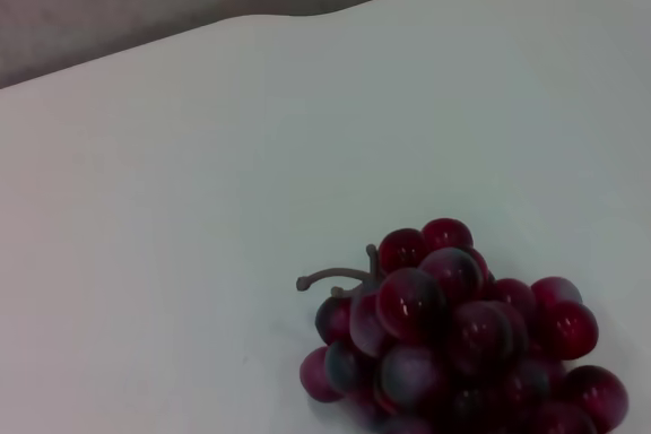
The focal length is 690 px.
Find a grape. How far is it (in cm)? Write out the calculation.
Pixel: (312, 374)
Opposite edges: (310, 354), (325, 401)
Apparent size = sqrt((325 - 310)^2 + (401 - 354)^2) = 49 px
Real size ≈ 1.6 cm
Depth = focal length * real size / apparent size = 690 * 1.6 / 49 = 22.5 cm
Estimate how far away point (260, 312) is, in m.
0.268
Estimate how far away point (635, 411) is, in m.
0.235
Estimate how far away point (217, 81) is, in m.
0.339
